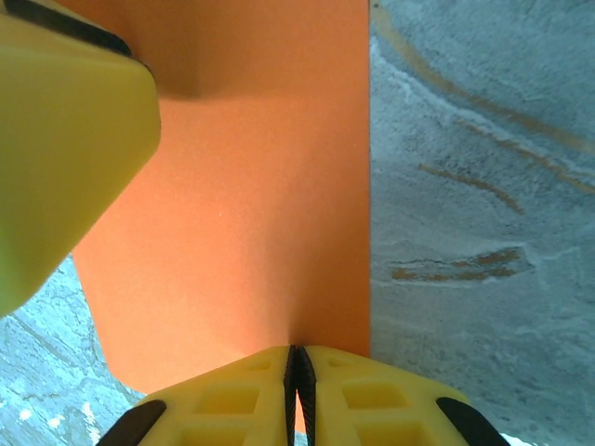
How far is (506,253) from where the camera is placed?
63 mm

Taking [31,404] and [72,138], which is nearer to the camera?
[72,138]

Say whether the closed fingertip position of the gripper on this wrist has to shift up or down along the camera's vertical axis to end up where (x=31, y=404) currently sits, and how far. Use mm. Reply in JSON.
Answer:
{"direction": "down", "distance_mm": 55}

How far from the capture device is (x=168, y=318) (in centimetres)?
10.8

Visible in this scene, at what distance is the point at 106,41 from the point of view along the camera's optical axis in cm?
7.1

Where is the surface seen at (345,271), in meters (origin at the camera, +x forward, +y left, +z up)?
(0.078, -0.010, -0.010)

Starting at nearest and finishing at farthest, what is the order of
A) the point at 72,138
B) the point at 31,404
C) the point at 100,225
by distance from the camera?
the point at 72,138 → the point at 100,225 → the point at 31,404

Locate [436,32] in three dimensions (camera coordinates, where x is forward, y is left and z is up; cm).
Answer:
(5.6, -2.1, 3.0)

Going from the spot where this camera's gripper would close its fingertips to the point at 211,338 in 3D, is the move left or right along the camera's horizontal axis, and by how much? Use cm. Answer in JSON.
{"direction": "left", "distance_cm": 2.6}

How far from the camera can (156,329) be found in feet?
0.368

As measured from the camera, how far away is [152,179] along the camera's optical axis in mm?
90

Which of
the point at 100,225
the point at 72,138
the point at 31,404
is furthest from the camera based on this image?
the point at 31,404

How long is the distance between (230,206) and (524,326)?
6.4cm

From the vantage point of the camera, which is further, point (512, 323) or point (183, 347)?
point (183, 347)

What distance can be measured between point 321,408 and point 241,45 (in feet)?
0.221

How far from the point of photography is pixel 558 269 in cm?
6.1

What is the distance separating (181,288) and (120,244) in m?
0.023

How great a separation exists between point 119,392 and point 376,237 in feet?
0.408

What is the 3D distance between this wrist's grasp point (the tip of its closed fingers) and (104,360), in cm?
8.5

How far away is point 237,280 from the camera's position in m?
0.091

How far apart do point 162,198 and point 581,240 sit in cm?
8.7

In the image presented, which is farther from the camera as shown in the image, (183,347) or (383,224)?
(183,347)

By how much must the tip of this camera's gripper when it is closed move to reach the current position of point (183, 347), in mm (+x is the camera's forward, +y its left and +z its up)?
(17, 36, -3)

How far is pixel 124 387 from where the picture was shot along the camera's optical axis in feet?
0.445

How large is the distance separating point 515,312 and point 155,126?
0.076m

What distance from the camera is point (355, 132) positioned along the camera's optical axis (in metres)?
0.066

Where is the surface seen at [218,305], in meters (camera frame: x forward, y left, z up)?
(0.097, 0.022, -0.022)
